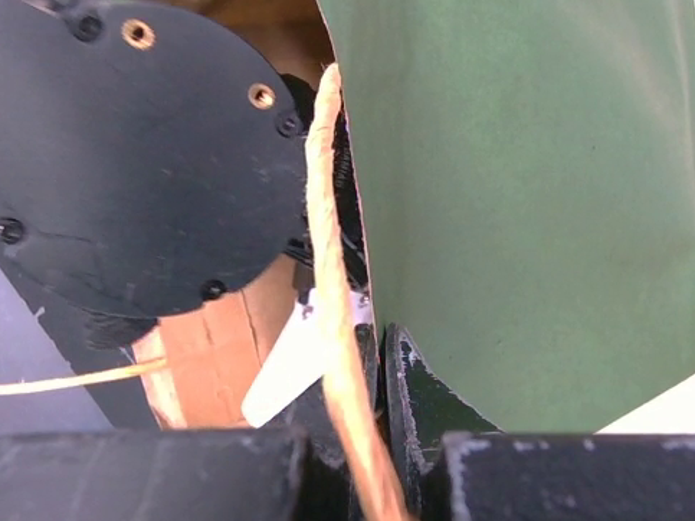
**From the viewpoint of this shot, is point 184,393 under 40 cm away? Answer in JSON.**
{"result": true}

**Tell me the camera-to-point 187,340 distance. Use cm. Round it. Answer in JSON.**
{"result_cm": 24}

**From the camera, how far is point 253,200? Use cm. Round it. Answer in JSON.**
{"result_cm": 11}

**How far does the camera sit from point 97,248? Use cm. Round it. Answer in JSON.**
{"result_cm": 10}

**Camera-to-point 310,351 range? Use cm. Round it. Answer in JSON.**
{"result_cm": 21}

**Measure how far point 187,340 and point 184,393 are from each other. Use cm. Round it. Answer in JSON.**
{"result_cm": 2}

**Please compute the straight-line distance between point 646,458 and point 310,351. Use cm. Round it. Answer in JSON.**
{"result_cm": 18}

